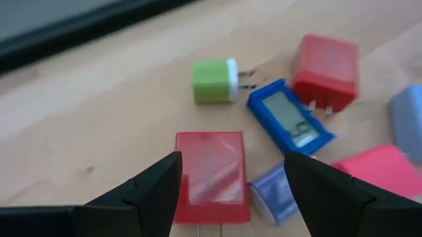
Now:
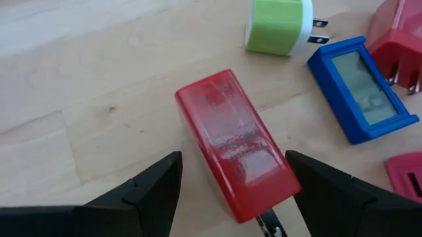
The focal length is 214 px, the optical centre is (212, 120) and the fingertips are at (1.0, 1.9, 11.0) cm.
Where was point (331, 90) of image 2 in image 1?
[267, 124]
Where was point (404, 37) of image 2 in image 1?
[310, 75]
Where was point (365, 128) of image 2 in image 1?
[297, 149]
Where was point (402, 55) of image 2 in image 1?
[312, 89]
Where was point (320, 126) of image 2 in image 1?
[264, 154]
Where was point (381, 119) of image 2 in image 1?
[309, 140]
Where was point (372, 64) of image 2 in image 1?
[294, 99]
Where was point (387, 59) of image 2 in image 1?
[303, 94]
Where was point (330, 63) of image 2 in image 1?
[261, 104]
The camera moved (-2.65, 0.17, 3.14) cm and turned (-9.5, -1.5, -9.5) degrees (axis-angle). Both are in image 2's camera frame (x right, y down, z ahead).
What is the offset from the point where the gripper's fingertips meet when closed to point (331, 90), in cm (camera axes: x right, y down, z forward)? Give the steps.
Same point in image 1: (267, 124)
Lens distortion: small
With the camera's turn undone = (267, 124) rotated by (9.5, 1.5, 9.5) degrees = (275, 98)
Disparity in x = 275 − 331 = -56 px
Pixels from centre = 275 − 212 = 63 px
Depth = (focal length × move right − pixels from centre × move ahead) ÷ disparity = (214 × (-2.65) − 63 × 3.14) ÷ (-56) = (-567.1 − 197.82) ÷ (-56) = -764.92 ÷ (-56) = 13.7 cm
Right of the camera = (x − centre x) × depth ÷ focal length = (331 − 212) × 13.7 ÷ 214 = 7.6 cm
Down from the camera = (y − centre y) × depth ÷ focal length = (90 − 120) × 13.7 ÷ 214 = -1.9 cm
From the fingertips = (right, down, depth) − fingertips = (7.6, -1.9, 13.7) − (1.0, 1.9, 11.0) = (6.6, -3.8, 2.7) cm
Is that point where the fingertips would close? no
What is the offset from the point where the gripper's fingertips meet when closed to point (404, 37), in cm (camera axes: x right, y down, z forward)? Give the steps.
Same point in image 1: (310, 75)
Lens distortion: small
With the camera's turn undone = (310, 75) rotated by (9.5, 1.5, 9.5) degrees = (331, 54)
Disparity in x = 331 − 404 = -73 px
Pixels from centre = 331 − 212 = 119 px
Depth = (focal length × move right − pixels from centre × move ahead) ÷ disparity = (214 × (-2.65) − 119 × 3.14) ÷ (-73) = (-567.1 − 373.66) ÷ (-73) = -940.76 ÷ (-73) = 12.9 cm
Right of the camera ≈ 11.7 cm
Down from the camera ≈ -5.1 cm
From the fingertips = (right, down, depth) − fingertips = (11.7, -5.1, 12.9) − (1.0, 1.9, 11.0) = (10.7, -7.0, 1.9) cm
Is that point where the fingertips would close? no
